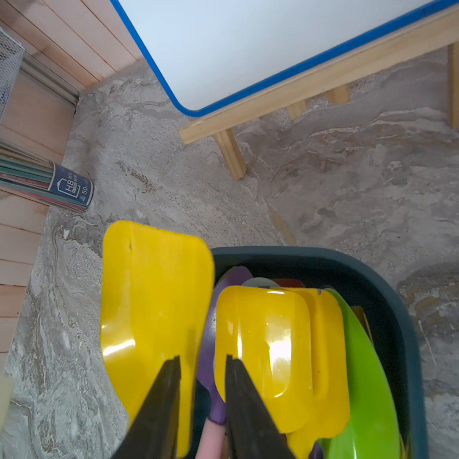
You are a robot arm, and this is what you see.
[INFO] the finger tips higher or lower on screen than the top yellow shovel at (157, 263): lower
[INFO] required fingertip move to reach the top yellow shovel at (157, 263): 25mm to the left, 15mm up, 44mm forward
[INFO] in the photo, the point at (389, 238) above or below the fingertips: above
